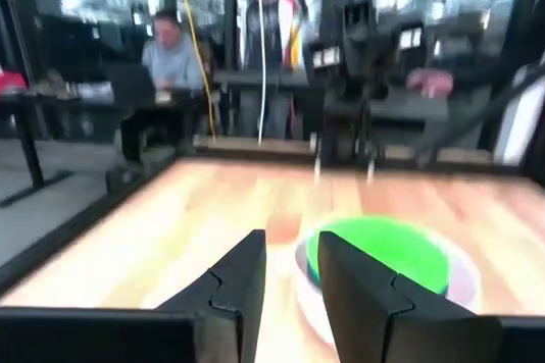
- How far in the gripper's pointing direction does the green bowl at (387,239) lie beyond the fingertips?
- approximately 16.1cm
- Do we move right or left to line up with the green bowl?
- right
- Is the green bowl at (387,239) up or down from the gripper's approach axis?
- down
